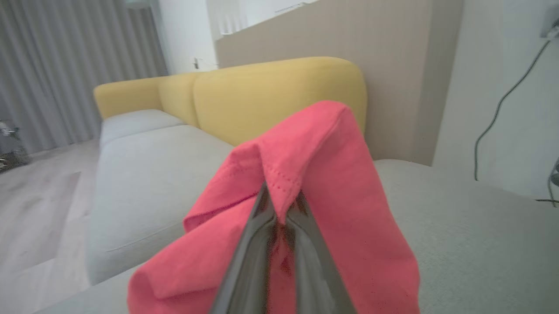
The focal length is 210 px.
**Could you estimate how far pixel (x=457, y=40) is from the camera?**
The camera is 0.704 m from pixel (x=457, y=40).

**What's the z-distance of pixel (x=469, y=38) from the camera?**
0.681 m or so.

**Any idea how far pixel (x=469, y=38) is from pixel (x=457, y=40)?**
They're about 0.033 m apart.

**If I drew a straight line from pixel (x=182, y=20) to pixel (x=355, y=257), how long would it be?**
Roughly 2.620 m.

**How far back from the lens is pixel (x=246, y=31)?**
Depth: 1.261 m.

